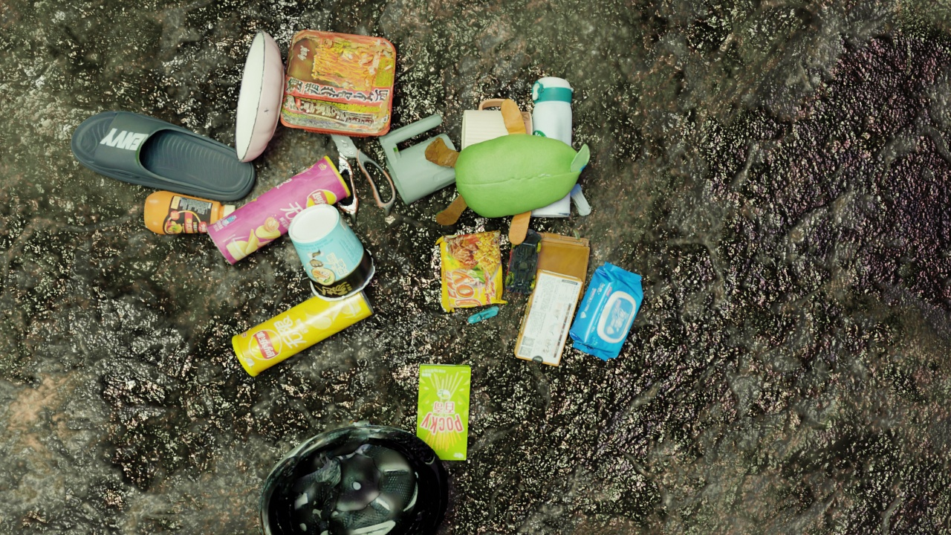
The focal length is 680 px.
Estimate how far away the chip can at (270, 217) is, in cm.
104.3
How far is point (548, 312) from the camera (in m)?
1.12
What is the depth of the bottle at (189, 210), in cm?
106.1
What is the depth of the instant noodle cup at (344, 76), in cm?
105.2
